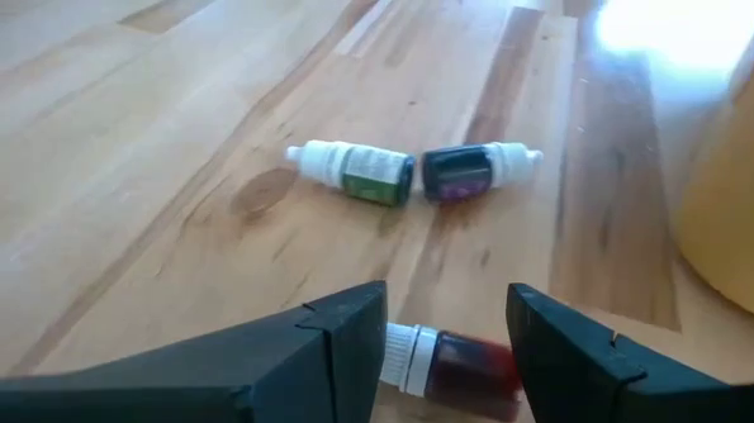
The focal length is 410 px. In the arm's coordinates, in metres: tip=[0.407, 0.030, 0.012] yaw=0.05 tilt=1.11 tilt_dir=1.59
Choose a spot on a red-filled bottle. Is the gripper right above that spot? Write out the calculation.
Red-filled bottle: pixel (459, 361)
Going straight down, the gripper lands at: (448, 321)
Error right in the picture ≈ 0.001 m
Error up in the picture ≈ -0.012 m
Picture right, in the arm's axes = (cos(yaw), sin(yaw)) = (cos(0.05), sin(0.05)) = (0.999, 0.050)
Picture up, in the arm's axes = (-sin(yaw), cos(yaw)) = (-0.050, 0.999)
Move = error right × picture right + error up × picture up = 0.001 × (0.999, 0.050) + (-0.012) × (-0.050, 0.999) = (0.002, -0.012) m
Target = tip + move = (0.407, 0.030) + (0.002, -0.012) = (0.409, 0.018) m
Distance to move = √(0.002² + (-0.012)²) = 0.012 m
Lined up (within 0.02 m)? 0.012 < 0.02, so yes
